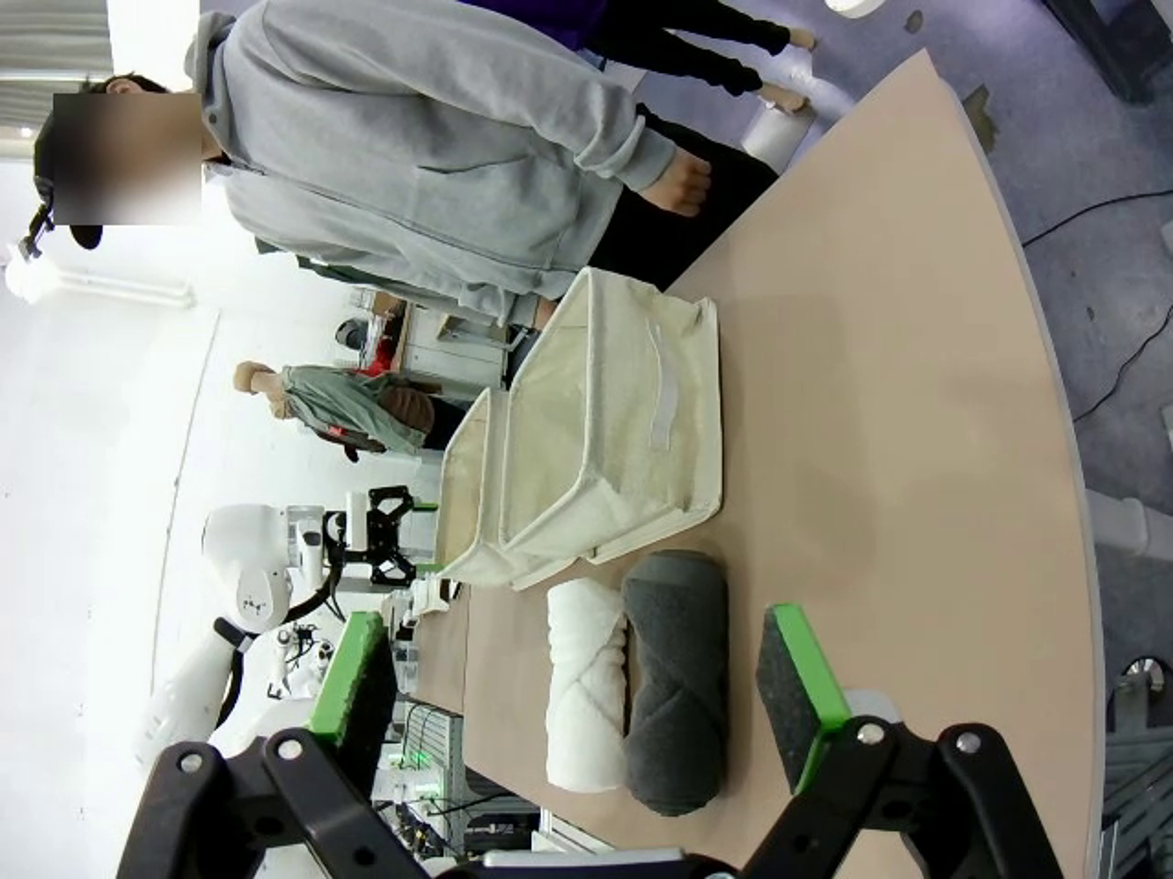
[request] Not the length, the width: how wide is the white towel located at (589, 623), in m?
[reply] Around 0.073 m
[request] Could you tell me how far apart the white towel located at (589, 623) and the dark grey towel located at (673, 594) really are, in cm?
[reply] Around 15.9 cm
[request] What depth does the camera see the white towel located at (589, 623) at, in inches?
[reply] Around 25.2 in
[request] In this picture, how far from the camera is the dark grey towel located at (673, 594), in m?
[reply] Around 0.508 m
